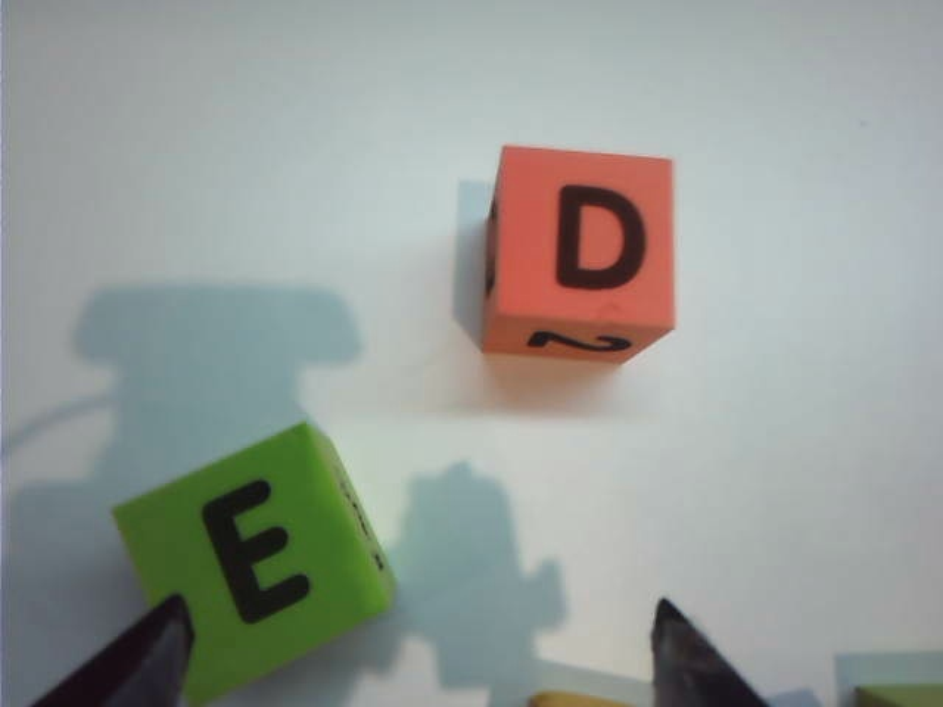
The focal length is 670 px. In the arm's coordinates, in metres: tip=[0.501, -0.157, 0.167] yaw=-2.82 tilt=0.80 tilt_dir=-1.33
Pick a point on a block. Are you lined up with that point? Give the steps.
Block: at (263, 538)
Going straight down, the gripper lands at: (420, 584)
Gap right in the image ≈ -0.038 m
Gap up in the image ≈ 0.013 m
Image right, in the arm's axes = (cos(yaw), sin(yaw)) = (cos(-2.82), sin(-2.82)) = (-0.949, -0.316)
Image up, in the arm's axes = (-sin(yaw), cos(yaw)) = (0.316, -0.949)
Move = gap right · image right + gap up · image up = -0.038 · (-0.949, -0.316) + 0.013 · (0.316, -0.949) = (0.040, 0.000) m
New position = tip + move = (0.501, -0.157) + (0.040, 0.000) = (0.541, -0.157) m
Length of the move = √(0.040² + 0.000²) = 0.040 m
Lined up (within 0.02 m)? 0.040 ≥ 0.02, so no
